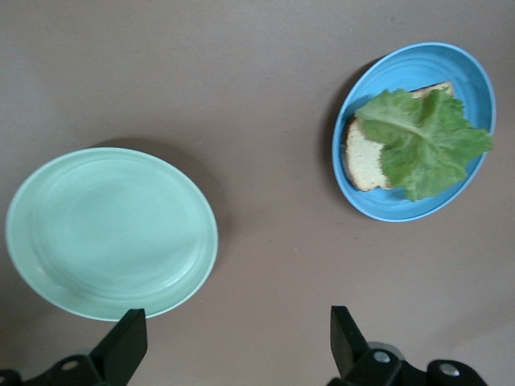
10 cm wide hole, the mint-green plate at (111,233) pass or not no
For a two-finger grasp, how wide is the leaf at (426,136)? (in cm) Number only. 9.8
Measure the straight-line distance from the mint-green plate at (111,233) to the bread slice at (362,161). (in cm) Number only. 28.6
